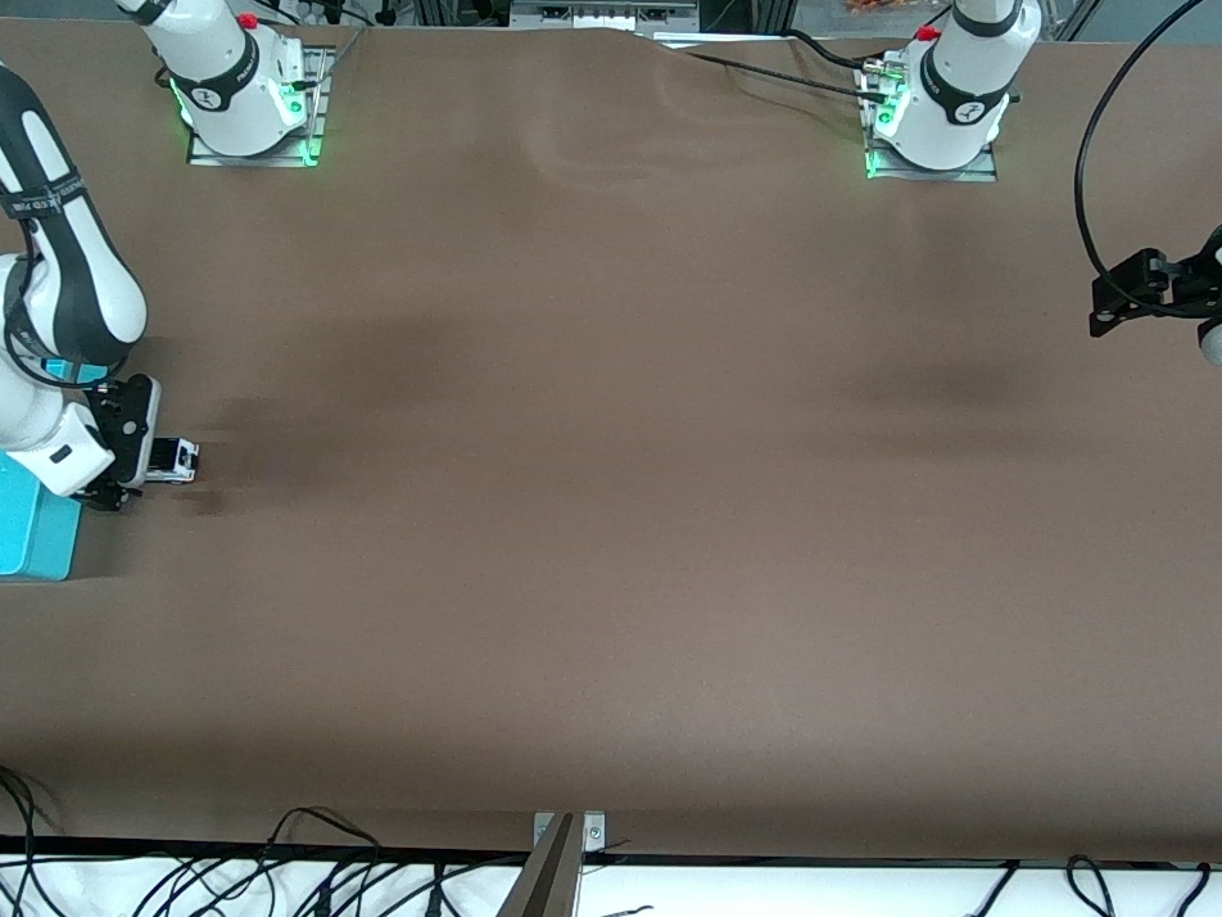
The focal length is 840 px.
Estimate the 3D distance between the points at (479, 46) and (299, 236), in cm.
41.8
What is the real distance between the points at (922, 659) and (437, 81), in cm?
107.9
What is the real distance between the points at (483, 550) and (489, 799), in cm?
29.4
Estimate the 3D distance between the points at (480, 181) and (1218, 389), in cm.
106.9
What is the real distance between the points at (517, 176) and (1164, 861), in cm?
118.9
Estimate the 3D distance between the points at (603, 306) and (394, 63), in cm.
53.5
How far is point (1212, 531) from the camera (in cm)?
107.5
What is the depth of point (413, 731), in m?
0.994
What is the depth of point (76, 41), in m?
1.317
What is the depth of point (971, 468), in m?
1.099
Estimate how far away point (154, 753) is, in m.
0.985
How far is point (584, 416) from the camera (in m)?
1.122
